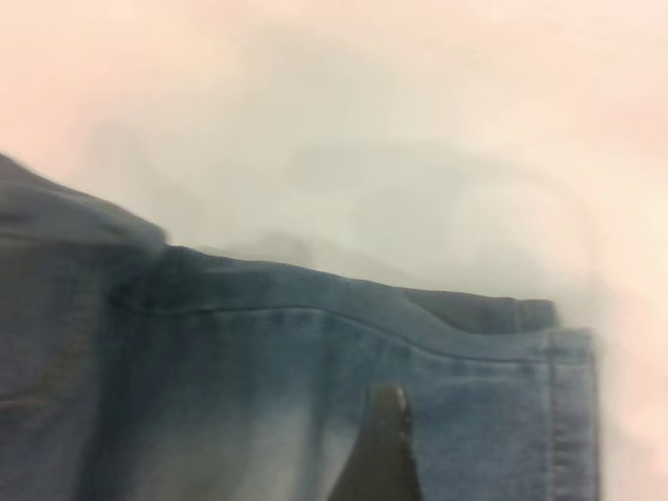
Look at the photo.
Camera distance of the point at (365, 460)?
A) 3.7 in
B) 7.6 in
A
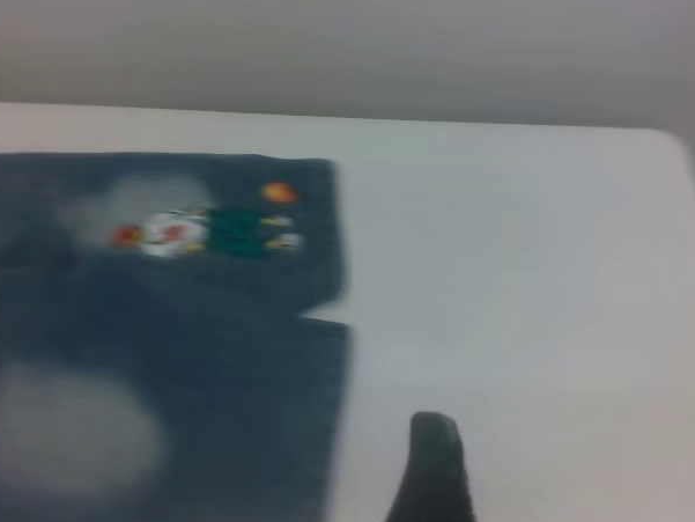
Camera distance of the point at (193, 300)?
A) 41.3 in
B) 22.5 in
B
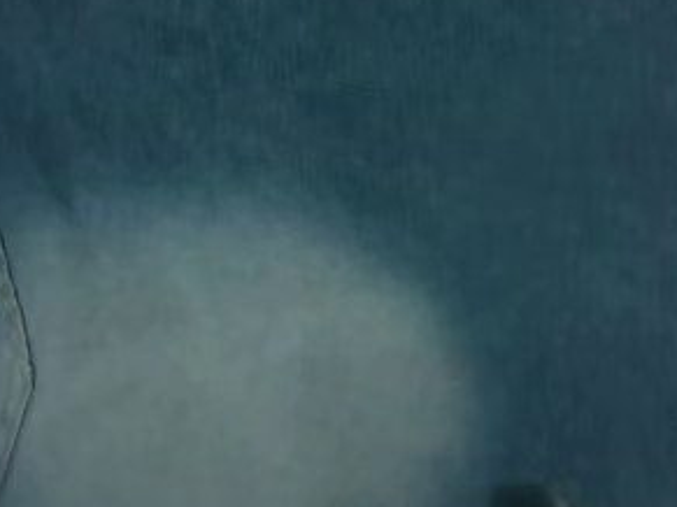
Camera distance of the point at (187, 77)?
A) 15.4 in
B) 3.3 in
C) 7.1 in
A
